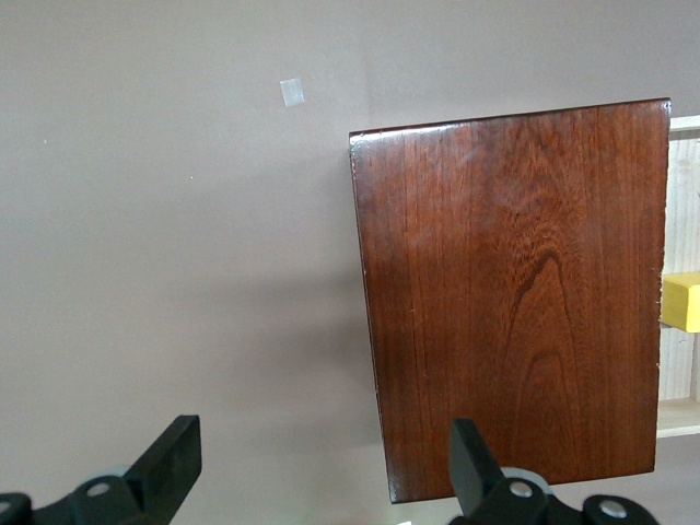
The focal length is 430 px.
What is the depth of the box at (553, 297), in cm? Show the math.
Physical span ≈ 25.4 cm
Edge pixels: (367, 318), (660, 286)
Apparent span = √((660 − 367)² + (318 − 286)²) = 295 px
Depth = focal length × physical span / apparent span = 430 × 25.4 / 295 = 37.0 cm
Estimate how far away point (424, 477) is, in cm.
40.0
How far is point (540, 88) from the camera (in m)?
0.526
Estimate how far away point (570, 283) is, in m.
0.361
